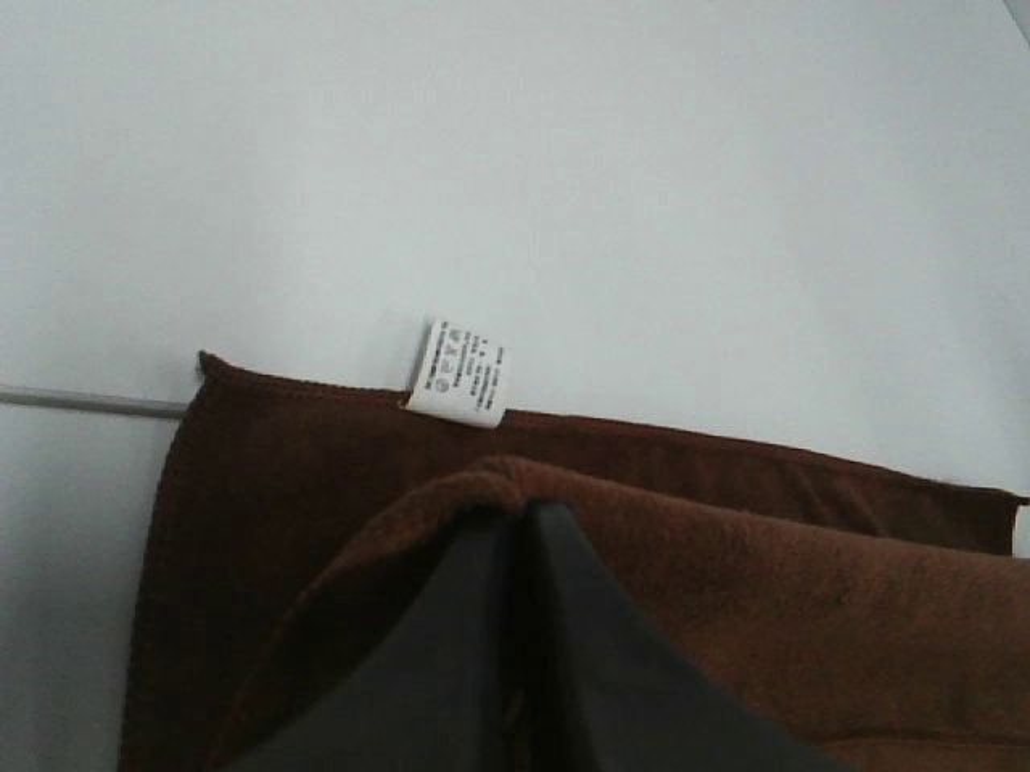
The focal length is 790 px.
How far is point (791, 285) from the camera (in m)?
0.333
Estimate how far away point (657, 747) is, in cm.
6.2
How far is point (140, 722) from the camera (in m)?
0.153
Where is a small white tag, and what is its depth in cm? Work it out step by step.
Position in the image: (462, 373)
Endpoints: (421, 363), (505, 390)
Size in pixels = √((505 - 421)² + (390 - 363)²) = 88 px
True size ≈ 2.5 cm
Distance = focal length × true size / size in pixels = 790 × 2.5 / 88 = 22.4 cm
